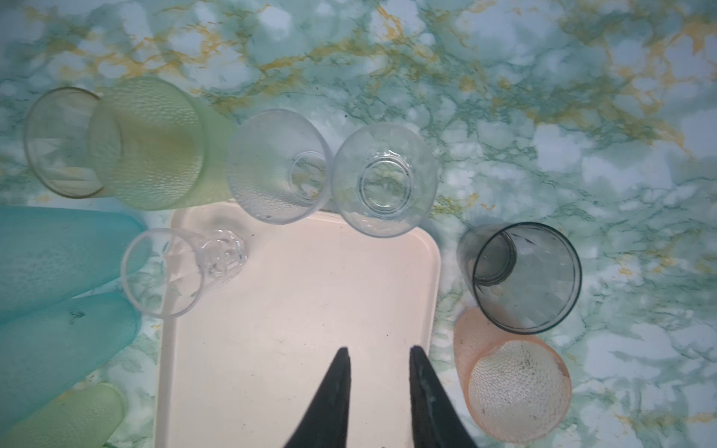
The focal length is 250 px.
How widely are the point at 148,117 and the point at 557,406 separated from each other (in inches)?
13.25

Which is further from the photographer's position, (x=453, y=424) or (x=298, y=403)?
(x=298, y=403)

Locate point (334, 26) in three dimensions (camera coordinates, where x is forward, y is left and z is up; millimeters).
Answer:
(241, 43, 172)

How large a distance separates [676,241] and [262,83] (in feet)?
1.402

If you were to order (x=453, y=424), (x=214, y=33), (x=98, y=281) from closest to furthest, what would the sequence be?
(x=453, y=424), (x=98, y=281), (x=214, y=33)

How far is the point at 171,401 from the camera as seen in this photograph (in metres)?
0.270

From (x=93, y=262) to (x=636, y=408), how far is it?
20.54 inches

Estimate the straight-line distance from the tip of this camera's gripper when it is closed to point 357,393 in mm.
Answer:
207

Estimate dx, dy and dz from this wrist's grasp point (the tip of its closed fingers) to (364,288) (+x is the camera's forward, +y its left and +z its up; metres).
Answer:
(0.159, 0.012, -0.016)

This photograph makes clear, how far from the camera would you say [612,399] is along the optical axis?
0.834ft

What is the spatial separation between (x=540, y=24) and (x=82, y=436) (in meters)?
0.554

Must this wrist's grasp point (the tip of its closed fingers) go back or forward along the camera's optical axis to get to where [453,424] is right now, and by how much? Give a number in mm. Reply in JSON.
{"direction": "back", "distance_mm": 33}

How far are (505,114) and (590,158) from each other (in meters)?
0.090

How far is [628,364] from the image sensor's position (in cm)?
25.1

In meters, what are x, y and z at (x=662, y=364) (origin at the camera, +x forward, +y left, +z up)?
(0.250, -0.284, -0.139)

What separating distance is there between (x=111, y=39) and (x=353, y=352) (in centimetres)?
38.2

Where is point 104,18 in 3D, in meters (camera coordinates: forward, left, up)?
(0.250, 0.273, 0.185)

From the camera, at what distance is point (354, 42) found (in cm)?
24.1

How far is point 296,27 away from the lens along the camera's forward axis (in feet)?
0.794

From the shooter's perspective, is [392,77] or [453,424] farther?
[392,77]

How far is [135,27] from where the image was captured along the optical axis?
249mm

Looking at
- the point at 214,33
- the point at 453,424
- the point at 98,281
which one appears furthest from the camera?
the point at 214,33

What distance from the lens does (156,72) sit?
251 millimetres

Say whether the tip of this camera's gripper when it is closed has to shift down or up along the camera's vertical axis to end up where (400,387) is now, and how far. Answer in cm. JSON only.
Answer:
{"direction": "down", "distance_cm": 11.4}

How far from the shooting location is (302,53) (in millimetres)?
244

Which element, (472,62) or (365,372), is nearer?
(472,62)

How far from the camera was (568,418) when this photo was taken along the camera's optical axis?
0.845 feet
